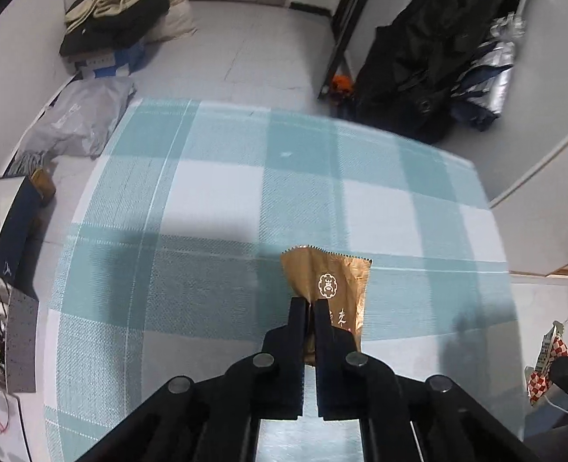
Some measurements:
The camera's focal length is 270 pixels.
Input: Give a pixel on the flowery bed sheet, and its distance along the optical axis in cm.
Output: I can't find the flowery bed sheet in this picture.
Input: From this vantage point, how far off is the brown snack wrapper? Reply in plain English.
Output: The brown snack wrapper lies at roughly 12.8 cm from the camera.
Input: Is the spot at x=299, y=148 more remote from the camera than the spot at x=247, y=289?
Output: Yes
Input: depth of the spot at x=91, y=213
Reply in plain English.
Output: The camera's distance to the spot at x=91, y=213 comes out to 17.6 cm.
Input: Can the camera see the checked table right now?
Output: Yes
